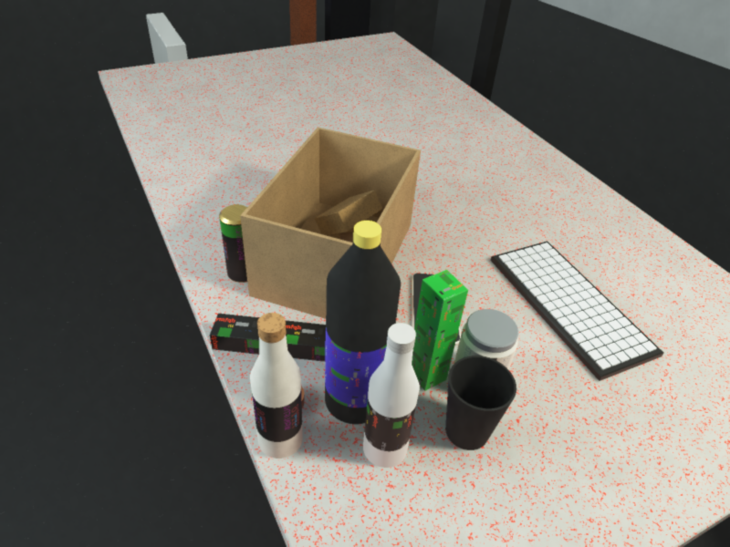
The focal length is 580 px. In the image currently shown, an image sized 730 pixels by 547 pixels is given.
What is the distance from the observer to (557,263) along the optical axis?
1.068 metres

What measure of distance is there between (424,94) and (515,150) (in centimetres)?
34.5

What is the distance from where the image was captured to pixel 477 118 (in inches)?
59.41

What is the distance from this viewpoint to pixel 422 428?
808 mm

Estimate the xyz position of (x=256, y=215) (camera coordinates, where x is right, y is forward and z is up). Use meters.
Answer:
(-0.170, 0.910, 0.091)

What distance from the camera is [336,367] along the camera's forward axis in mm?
740

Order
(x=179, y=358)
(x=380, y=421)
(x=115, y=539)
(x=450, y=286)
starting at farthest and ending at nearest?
(x=179, y=358) > (x=115, y=539) > (x=450, y=286) > (x=380, y=421)

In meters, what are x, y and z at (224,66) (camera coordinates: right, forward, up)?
(-0.402, 1.659, 0.595)

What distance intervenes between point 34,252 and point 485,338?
5.675ft

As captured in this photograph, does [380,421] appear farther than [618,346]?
No

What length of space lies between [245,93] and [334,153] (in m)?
0.571

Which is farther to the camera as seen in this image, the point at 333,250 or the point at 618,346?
the point at 618,346

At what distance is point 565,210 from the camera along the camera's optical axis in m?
1.221

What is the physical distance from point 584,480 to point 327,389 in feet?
1.186

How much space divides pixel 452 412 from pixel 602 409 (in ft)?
0.844

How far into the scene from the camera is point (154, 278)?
1.879m

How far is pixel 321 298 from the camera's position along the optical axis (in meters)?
0.923

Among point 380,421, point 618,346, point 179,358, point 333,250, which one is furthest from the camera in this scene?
point 179,358

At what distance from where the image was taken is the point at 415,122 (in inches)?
57.94

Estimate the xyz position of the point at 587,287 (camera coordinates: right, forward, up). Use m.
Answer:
(0.391, 1.019, -0.025)

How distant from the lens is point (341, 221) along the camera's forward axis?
0.991 metres

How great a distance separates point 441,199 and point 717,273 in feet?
1.790

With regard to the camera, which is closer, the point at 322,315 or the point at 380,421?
the point at 380,421
